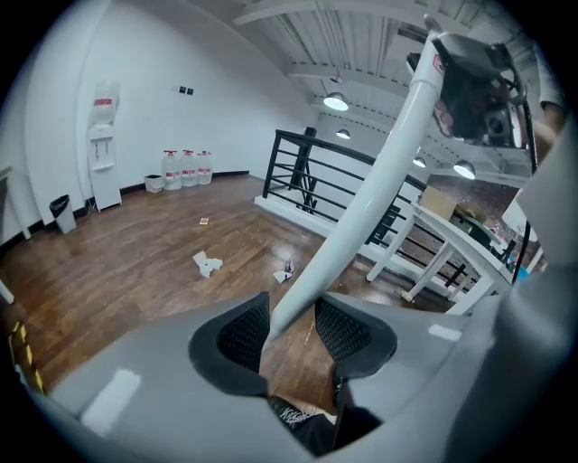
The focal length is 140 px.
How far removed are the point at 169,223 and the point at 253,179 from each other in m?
2.234

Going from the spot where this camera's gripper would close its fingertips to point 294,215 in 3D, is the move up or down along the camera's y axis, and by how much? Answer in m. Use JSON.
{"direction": "up", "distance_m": 0.193}

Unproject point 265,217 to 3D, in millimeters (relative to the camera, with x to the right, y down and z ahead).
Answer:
(-278, -111, 1575)

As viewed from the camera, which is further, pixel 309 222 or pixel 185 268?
pixel 309 222

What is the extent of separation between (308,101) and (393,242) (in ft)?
17.100

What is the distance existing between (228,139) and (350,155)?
2.250m

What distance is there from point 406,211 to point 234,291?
24.661ft

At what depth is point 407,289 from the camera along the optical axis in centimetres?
110.3

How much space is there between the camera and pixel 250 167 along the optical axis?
3.186 metres

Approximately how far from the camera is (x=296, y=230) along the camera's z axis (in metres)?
1.527

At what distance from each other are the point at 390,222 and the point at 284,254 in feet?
22.688

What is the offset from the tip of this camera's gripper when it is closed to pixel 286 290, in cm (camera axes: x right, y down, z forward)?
(-2.7, 35.7, 71.8)

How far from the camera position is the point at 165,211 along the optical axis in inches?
43.55

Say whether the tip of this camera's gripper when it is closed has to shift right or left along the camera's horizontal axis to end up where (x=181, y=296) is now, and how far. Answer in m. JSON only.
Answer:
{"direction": "left", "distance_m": 0.587}

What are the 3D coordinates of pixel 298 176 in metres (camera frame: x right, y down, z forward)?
(0.169, -0.968, 2.530)

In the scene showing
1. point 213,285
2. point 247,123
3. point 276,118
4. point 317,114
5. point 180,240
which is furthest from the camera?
point 317,114

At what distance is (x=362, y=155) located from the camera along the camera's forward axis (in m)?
1.153

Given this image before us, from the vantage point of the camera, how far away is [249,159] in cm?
301.6

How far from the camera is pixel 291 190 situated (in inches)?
101.53

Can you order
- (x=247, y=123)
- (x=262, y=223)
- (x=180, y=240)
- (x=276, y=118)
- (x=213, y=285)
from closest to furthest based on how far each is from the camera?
(x=213, y=285)
(x=180, y=240)
(x=262, y=223)
(x=247, y=123)
(x=276, y=118)

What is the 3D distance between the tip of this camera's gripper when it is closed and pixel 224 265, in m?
0.887

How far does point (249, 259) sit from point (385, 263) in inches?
43.05

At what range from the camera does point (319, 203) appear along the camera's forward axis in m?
6.065

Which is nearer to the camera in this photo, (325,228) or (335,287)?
(335,287)

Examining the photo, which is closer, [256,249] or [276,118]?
[256,249]

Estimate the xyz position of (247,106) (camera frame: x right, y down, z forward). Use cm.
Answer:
(-82.9, -234.8, 206.8)

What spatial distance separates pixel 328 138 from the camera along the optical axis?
17.612 feet
